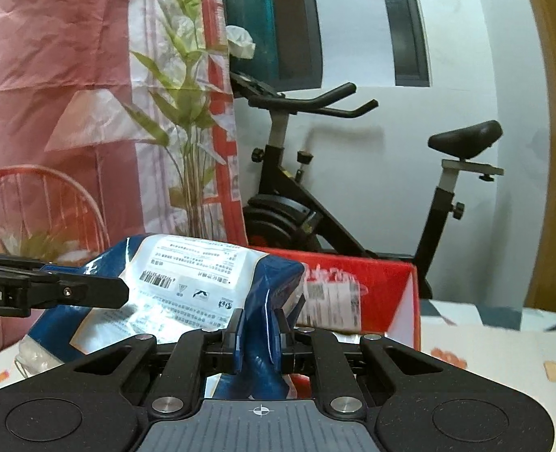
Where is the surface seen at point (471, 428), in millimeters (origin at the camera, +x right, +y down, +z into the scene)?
(43, 42, 44)

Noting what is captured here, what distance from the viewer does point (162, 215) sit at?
72.8cm

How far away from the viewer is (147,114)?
63.9 cm

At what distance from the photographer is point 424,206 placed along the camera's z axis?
1.10m

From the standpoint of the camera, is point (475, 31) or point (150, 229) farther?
point (475, 31)

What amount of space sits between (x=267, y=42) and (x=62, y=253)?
143.6 centimetres

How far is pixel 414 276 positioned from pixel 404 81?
110.6 centimetres

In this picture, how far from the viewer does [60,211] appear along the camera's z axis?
471 millimetres

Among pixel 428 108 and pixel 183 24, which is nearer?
pixel 183 24

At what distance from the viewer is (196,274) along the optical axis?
6.90 inches

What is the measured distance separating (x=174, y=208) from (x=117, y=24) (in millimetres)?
499

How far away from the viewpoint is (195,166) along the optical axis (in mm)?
813

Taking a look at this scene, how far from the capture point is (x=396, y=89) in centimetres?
103.5

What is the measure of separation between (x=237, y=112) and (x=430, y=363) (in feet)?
4.54

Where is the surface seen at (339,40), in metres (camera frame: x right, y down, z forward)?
(0.296, -0.855, 1.194)

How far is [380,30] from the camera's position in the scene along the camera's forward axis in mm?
1099

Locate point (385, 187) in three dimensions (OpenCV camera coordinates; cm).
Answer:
(43.0, -15.6, 115.7)

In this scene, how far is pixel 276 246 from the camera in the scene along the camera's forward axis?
1103 millimetres

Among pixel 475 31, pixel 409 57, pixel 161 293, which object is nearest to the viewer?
pixel 161 293

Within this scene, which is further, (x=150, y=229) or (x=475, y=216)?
(x=475, y=216)

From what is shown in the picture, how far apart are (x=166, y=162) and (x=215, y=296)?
63.6 cm

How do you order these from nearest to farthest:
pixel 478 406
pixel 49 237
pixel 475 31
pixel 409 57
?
pixel 478 406 < pixel 49 237 < pixel 475 31 < pixel 409 57

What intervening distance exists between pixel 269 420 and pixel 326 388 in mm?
16
